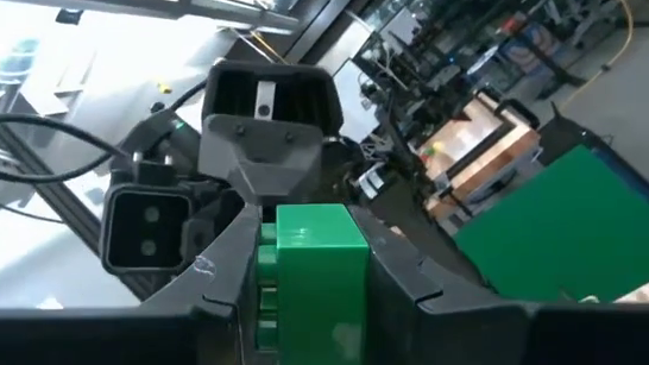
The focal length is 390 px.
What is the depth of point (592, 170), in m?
1.22
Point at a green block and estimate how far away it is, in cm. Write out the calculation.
Position in the image: (323, 250)
Opposite edges: (277, 291), (365, 291)
Size in the image = 365 − 277 = 88 px
Actual size ≈ 1.9 cm
Depth = focal length × actual size ÷ size in the image = 390 × 1.9 ÷ 88 = 8.4 cm
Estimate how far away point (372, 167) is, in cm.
53.2
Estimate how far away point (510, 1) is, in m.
3.55
